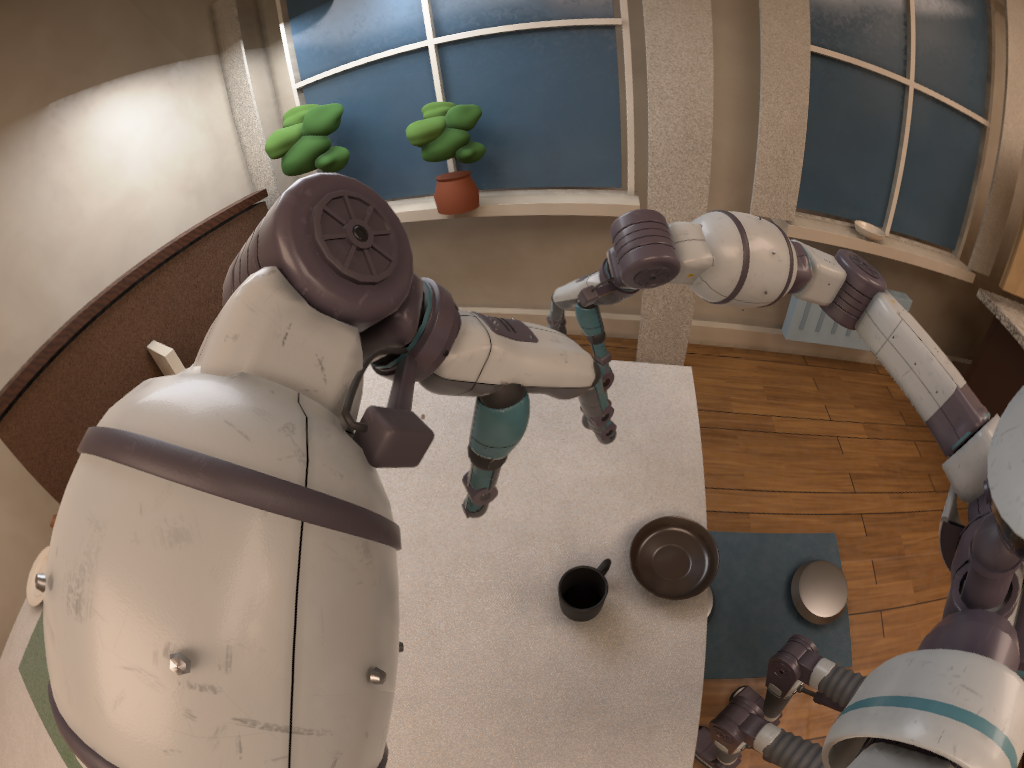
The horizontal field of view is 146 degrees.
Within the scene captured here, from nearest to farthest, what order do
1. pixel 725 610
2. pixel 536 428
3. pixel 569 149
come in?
pixel 536 428
pixel 725 610
pixel 569 149

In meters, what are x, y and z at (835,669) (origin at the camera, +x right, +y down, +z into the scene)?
(0.718, 0.634, 0.523)

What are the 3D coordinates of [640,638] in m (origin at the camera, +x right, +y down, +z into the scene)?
(0.204, 0.404, 0.529)

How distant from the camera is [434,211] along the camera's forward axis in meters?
1.809

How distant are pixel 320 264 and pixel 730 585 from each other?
1.611 m

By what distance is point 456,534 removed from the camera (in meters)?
0.716

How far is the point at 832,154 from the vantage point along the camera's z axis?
4.039 ft

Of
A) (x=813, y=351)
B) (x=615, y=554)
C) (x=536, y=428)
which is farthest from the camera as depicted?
(x=813, y=351)

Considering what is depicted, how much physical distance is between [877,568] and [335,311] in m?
2.043

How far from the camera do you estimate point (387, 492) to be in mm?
802

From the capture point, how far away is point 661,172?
1.512 m

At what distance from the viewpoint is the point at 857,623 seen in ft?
3.121

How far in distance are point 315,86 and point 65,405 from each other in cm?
195.5

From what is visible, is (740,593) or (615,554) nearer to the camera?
(615,554)

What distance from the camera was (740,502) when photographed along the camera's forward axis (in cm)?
148.7

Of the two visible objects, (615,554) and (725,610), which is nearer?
(615,554)

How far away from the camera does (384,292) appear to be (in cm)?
17.3

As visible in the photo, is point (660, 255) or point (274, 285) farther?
point (660, 255)

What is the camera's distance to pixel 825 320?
1.717 m

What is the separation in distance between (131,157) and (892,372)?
2.738 m

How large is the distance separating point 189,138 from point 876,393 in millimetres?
4251

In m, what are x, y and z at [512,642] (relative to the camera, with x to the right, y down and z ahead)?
(0.001, 0.412, 0.552)

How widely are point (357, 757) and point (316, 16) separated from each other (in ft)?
8.313
